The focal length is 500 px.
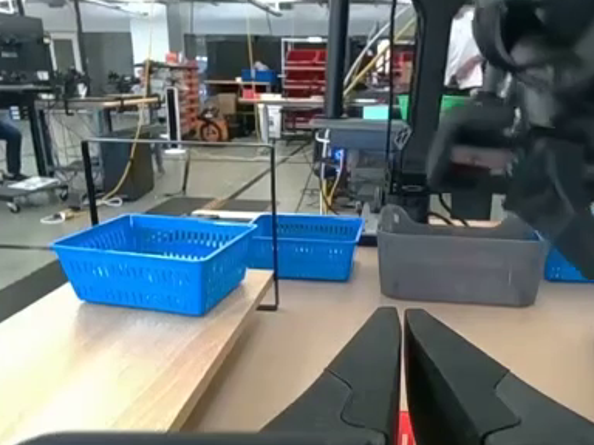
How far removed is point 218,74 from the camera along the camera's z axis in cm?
400.3

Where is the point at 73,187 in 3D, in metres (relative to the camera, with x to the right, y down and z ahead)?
(-1.570, -0.243, 3.767)

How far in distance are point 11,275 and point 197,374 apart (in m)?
2.415

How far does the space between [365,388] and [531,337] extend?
0.491 metres

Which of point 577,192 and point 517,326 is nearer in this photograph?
point 577,192

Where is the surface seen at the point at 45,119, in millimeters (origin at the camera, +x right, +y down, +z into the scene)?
(-1717, -706, 3696)

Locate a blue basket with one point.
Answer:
[160, 260]

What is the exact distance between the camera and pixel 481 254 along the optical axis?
1.840 ft

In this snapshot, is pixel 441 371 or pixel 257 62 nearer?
pixel 441 371

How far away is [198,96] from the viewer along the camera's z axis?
12.842 ft

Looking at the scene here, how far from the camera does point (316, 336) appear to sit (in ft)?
1.663

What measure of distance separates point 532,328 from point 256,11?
382.9cm

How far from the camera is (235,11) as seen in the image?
3904mm

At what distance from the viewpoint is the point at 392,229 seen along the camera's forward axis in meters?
0.683

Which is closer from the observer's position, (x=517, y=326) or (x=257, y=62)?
(x=517, y=326)

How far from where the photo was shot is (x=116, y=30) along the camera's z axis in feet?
13.054

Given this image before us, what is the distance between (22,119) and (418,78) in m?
3.748

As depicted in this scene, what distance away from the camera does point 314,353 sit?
477 mm
